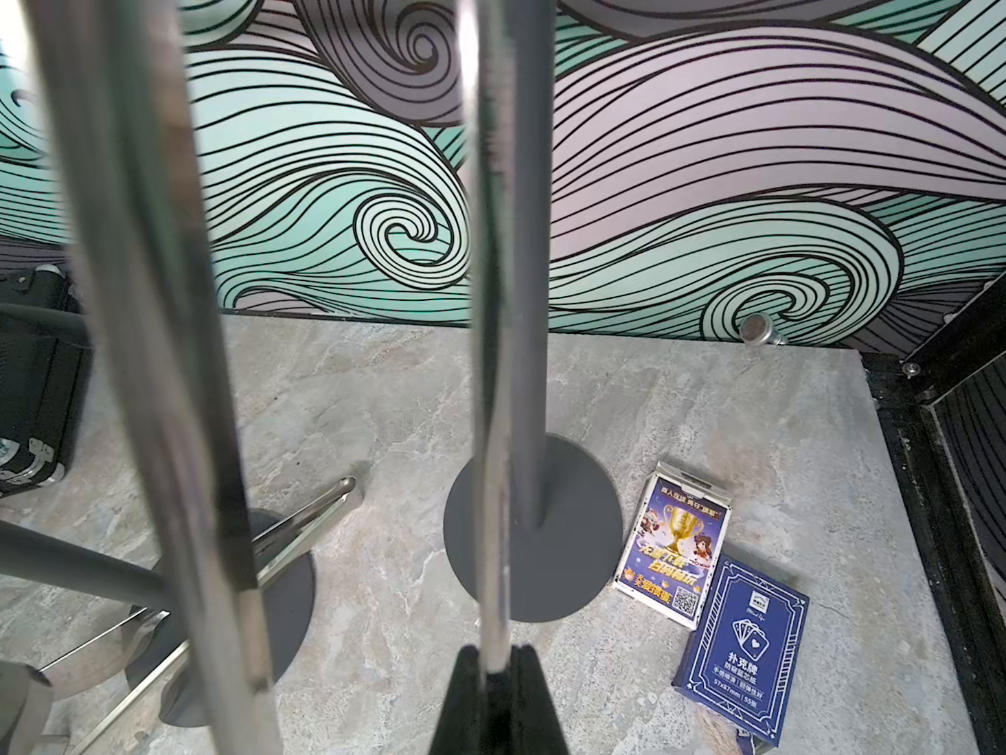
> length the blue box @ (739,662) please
0.091 m.
